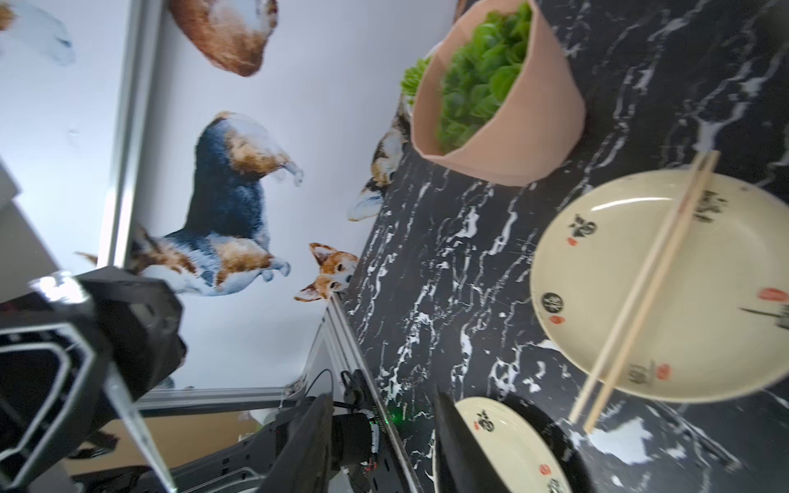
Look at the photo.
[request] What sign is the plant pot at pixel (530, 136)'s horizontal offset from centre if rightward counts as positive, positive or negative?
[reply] positive
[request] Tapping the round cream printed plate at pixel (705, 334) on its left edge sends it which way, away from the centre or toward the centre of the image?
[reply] away from the centre
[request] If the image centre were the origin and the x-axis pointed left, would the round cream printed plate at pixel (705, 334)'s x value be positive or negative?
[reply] negative
